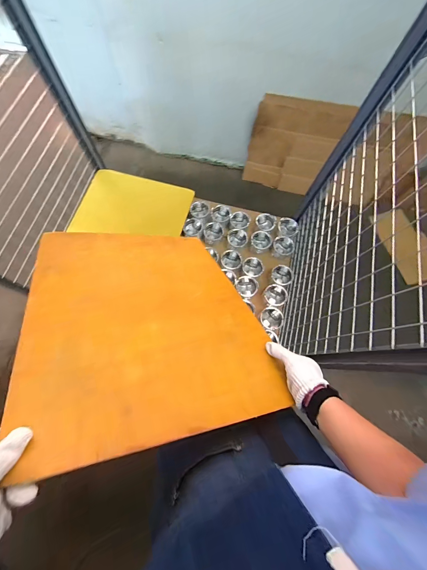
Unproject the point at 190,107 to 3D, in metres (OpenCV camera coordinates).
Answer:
(-0.129, -0.962, 1.325)

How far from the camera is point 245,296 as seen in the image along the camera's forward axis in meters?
1.101

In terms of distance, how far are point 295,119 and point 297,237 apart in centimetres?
56.7

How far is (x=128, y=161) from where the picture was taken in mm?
1594

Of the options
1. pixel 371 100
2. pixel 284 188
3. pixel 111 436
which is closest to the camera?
pixel 111 436

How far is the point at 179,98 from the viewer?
1284 millimetres

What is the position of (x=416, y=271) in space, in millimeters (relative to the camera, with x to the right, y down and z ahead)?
(323, -24, 438)

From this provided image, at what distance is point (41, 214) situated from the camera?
0.942 metres

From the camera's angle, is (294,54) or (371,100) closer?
(371,100)

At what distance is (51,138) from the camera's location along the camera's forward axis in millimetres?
881

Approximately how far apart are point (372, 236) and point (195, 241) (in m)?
0.531

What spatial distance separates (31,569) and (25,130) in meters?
1.531

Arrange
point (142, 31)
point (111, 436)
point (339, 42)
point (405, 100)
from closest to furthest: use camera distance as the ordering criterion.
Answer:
point (111, 436), point (405, 100), point (339, 42), point (142, 31)

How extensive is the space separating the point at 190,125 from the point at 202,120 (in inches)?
2.94

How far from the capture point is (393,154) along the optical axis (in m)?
0.574

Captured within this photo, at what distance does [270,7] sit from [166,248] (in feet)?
3.270

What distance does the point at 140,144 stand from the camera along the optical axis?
1.576m

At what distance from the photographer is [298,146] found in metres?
1.312

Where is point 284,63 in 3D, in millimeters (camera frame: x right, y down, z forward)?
(300, -943, 1053)

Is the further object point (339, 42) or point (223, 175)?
point (223, 175)

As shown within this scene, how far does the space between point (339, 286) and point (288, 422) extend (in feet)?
1.153

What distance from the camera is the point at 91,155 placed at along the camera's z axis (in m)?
1.117
